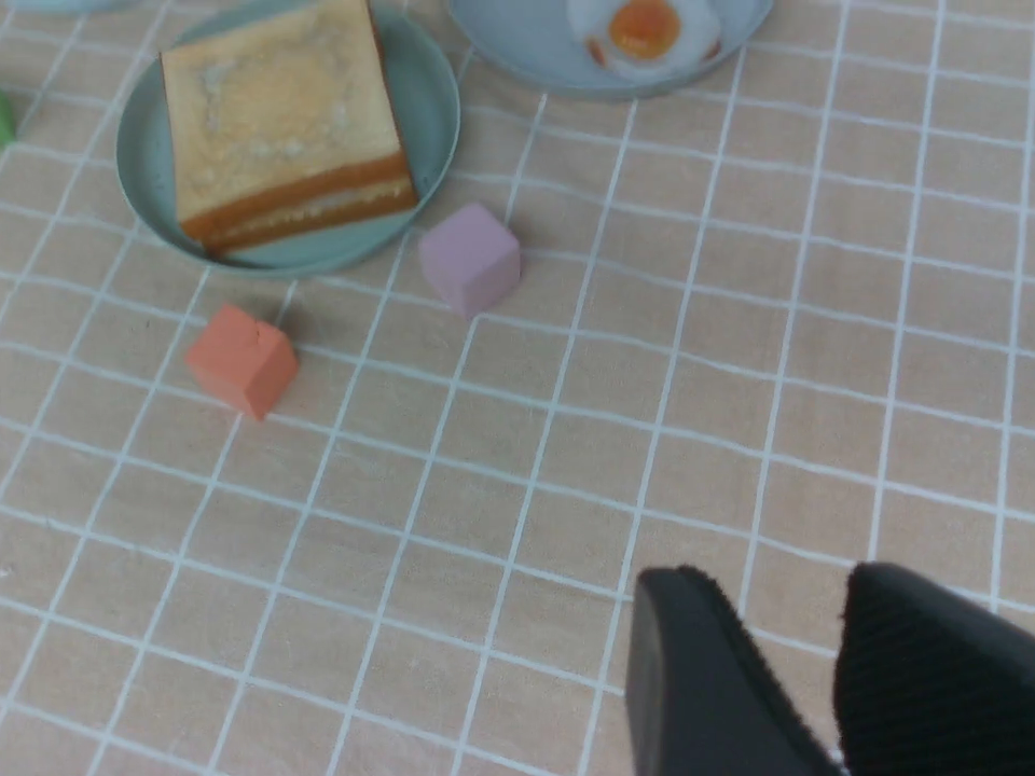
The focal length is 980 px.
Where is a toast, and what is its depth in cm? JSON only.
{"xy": [290, 160], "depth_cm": 48.2}
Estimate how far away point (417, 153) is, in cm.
52.6
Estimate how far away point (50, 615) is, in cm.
44.4
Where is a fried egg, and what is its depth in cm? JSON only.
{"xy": [649, 39], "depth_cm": 53.1}
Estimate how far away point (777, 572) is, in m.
0.41
